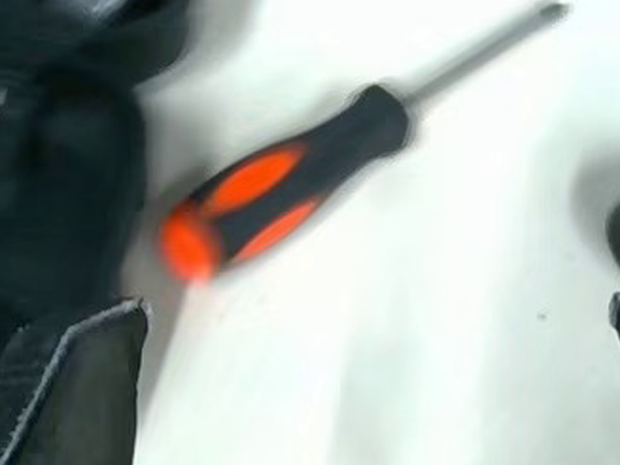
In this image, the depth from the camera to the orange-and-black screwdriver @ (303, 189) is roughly 0.243 m.
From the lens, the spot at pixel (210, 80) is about 0.268 m away.
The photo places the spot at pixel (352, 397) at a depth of 0.212 m.
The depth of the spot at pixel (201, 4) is 0.287 m.
